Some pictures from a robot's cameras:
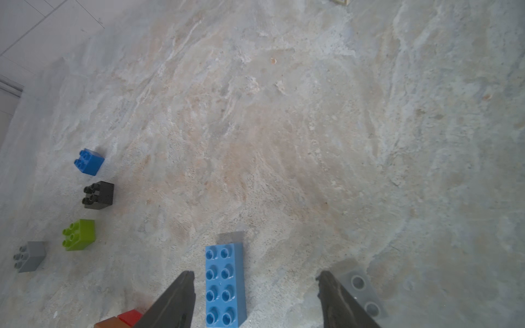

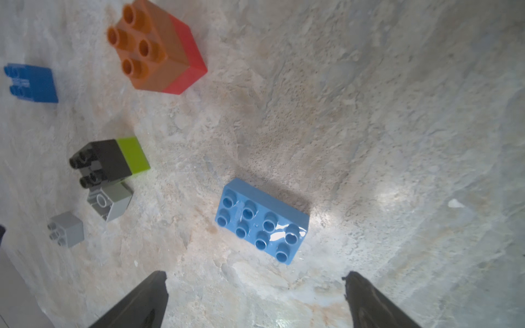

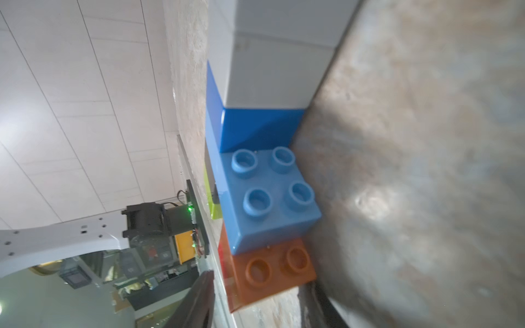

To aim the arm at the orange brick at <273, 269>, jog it 1 centimetre right and 2 centimetres up.
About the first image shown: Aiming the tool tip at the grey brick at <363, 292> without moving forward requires 8 centimetres right and 4 centimetres down.
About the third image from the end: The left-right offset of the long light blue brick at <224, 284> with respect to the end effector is 3 centimetres left.
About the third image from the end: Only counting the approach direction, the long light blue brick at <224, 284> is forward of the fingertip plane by 4 centimetres.
